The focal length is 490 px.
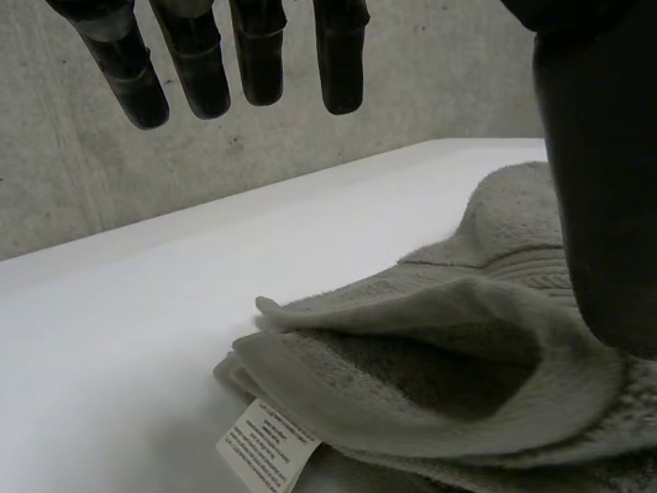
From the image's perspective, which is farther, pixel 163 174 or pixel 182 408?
pixel 163 174

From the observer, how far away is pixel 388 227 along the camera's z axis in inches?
17.84

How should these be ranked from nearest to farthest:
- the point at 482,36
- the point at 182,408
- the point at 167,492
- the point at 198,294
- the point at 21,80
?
1. the point at 167,492
2. the point at 182,408
3. the point at 198,294
4. the point at 21,80
5. the point at 482,36

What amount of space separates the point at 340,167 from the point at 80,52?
40.1cm

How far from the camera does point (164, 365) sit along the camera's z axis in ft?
0.904

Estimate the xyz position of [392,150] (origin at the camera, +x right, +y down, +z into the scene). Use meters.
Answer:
(0.120, -0.182, 0.911)

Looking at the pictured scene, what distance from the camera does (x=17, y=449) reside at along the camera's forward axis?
0.226 meters

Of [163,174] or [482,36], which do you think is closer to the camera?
[163,174]

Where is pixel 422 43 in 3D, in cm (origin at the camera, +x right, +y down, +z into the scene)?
(18.0, -38.6, 91.6)

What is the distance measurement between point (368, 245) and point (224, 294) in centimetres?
13.0

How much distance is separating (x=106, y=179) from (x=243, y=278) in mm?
336

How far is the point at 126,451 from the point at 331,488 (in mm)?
96

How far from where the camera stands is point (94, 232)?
0.622m

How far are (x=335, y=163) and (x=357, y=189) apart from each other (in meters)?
0.212

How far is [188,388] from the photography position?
24.9 cm

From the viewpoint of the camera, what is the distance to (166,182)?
26.22 inches

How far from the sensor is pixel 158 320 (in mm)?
335

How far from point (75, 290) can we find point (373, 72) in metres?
0.627

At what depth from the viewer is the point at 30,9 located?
545 mm

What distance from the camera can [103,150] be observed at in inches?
24.10

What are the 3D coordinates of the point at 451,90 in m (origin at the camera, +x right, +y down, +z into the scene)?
(0.252, -0.319, 0.984)

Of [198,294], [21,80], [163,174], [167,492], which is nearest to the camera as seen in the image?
[167,492]

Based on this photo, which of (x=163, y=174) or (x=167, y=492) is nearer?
(x=167, y=492)
